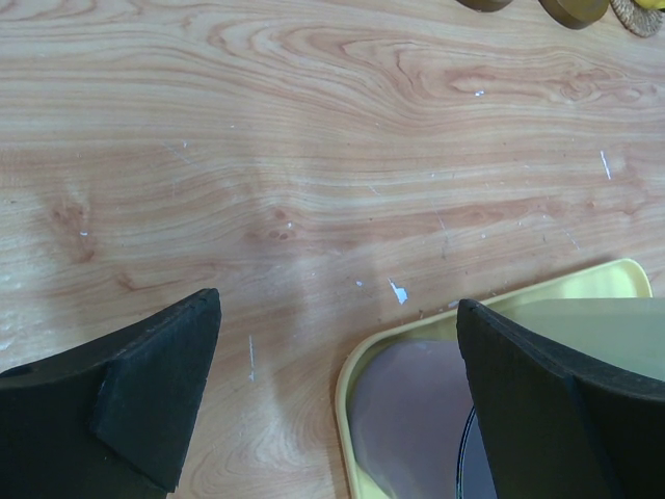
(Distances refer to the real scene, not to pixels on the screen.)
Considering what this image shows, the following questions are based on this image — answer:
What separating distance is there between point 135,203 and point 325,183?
0.096 metres

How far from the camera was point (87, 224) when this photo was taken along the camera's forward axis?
0.554 ft

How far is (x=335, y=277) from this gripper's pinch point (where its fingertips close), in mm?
72

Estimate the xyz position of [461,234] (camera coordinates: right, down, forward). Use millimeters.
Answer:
(81, -12, 268)

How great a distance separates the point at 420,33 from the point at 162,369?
260 millimetres

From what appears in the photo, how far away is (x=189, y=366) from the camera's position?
0.395ft

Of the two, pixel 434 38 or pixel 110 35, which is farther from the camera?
pixel 434 38

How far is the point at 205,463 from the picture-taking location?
0.182 m

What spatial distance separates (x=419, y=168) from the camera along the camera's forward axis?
0.256 metres

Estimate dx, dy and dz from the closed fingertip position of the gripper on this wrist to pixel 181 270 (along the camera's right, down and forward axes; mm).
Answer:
(-71, -10, 35)

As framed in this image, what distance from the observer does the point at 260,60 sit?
212mm

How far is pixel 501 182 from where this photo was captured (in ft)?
0.954

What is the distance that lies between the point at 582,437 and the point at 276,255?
0.158m

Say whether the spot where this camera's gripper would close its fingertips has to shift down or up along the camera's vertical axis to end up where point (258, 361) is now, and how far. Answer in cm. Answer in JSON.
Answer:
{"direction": "down", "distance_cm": 3.4}

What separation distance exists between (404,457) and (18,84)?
0.218 metres

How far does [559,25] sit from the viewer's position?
34.3cm

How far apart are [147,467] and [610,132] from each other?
429 mm

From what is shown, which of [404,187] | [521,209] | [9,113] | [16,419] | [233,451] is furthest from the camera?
[521,209]

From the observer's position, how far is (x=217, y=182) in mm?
196

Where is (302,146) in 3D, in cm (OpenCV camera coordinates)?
(-1.9, -5.8, 21.9)

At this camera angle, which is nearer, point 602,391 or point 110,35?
point 602,391

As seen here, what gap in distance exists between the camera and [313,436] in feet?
0.679

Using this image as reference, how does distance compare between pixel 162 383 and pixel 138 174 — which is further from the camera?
pixel 138 174

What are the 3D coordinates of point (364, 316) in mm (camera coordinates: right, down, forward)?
(14, 35, 227)

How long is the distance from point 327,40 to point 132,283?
0.170 metres

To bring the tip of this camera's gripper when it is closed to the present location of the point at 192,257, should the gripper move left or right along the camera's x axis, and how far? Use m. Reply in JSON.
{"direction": "left", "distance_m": 0.067}

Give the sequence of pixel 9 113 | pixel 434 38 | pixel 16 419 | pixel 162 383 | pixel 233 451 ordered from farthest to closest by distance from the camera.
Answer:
pixel 434 38, pixel 233 451, pixel 9 113, pixel 162 383, pixel 16 419
